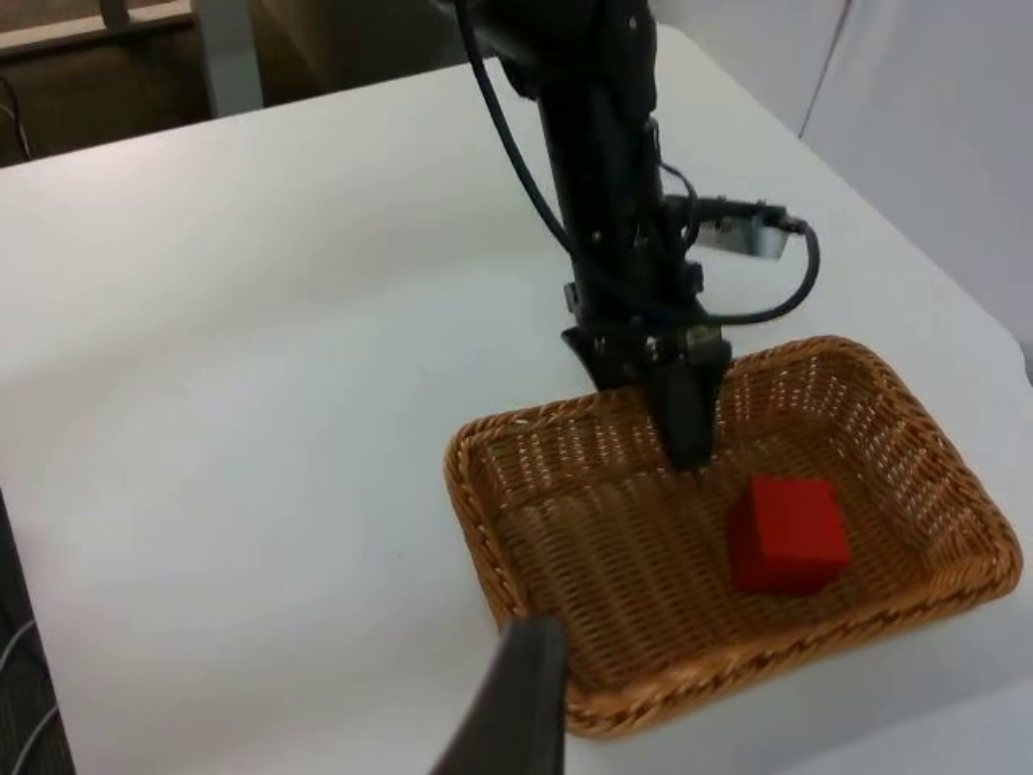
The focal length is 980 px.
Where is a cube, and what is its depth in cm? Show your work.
Location: (786, 533)
Endpoints: (727, 536), (846, 536)
Apparent size = 846 - 727 = 119 px
True size ≈ 6.9 cm
Distance from the camera = focal length * true size / apparent size = 980 * 6.9 / 119 = 56.8 cm
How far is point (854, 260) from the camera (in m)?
0.79
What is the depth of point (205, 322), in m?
0.69
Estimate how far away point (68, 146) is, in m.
1.89
